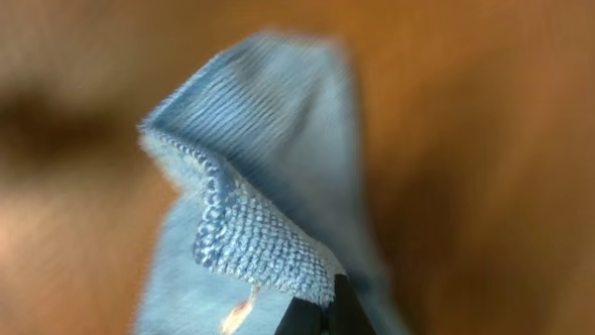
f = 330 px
Q1. gripper to the blue cloth at x=273, y=172: go left or go right?
A1. left

Q2. In the approach direction, what's the distance between the fingertips and the blue cloth at x=273, y=172 (centimeters)? No need to be exact. Number only.
A2. 9

